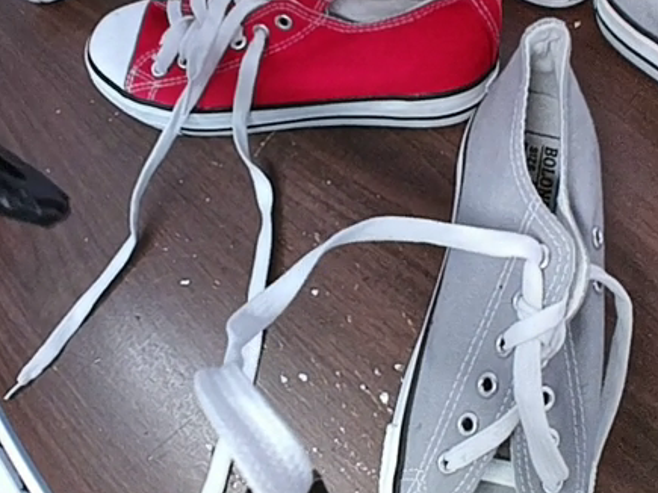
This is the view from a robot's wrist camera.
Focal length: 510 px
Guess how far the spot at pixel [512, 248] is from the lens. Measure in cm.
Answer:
17.0 cm
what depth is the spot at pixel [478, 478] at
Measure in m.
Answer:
0.168 m
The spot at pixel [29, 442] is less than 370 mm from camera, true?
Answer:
Yes
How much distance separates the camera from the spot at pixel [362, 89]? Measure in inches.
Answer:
9.4 in
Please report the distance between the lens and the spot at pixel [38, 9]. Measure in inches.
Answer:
14.8 in
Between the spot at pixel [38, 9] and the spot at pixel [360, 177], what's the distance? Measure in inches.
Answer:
13.7 in
